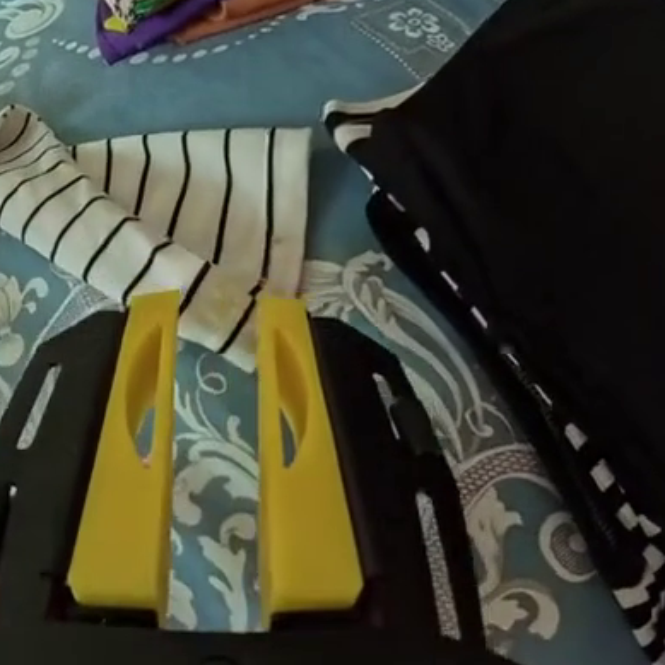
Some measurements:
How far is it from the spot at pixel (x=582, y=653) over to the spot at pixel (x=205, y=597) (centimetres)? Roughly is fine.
about 20 centimetres
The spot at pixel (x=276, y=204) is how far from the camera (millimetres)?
about 301 millimetres
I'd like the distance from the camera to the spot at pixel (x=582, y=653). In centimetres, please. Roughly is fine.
about 21 centimetres
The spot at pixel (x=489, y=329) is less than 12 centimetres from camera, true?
nope
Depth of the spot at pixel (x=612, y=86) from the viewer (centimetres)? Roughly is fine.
about 27 centimetres
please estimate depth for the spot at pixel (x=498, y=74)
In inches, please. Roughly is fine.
about 10 inches
